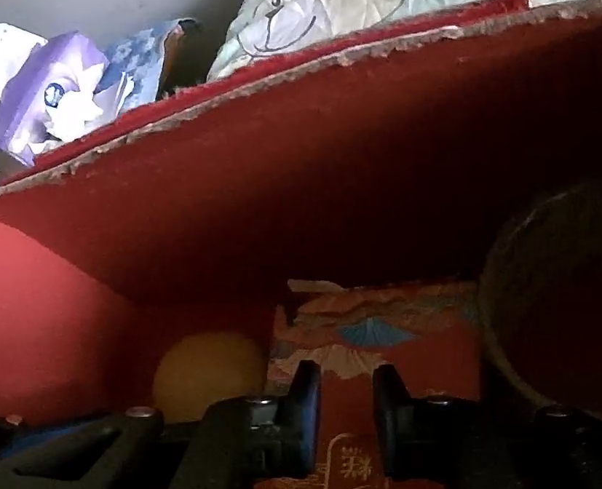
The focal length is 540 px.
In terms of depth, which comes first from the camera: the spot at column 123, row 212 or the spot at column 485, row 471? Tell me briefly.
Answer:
the spot at column 485, row 471
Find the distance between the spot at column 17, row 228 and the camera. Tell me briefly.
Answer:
Around 23.9 centimetres.
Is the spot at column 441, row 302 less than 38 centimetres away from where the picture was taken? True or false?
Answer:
true
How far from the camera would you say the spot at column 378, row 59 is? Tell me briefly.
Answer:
Its depth is about 13.2 centimetres.
